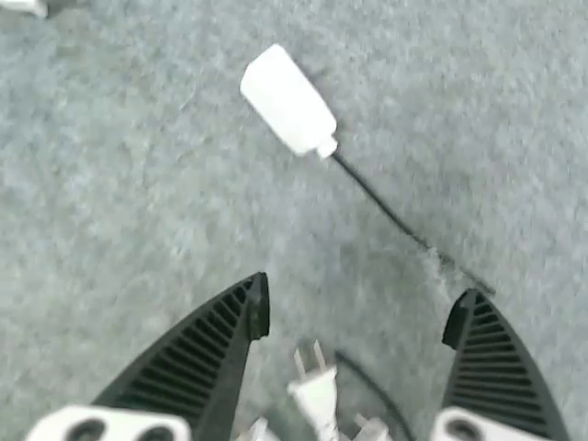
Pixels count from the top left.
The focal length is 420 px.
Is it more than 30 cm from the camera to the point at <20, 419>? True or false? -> false
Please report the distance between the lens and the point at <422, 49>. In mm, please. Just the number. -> 248
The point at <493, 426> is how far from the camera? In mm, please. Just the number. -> 74
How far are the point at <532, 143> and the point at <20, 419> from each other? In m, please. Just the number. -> 0.316
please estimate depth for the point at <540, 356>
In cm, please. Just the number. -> 25.5
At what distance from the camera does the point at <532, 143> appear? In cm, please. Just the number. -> 26.1
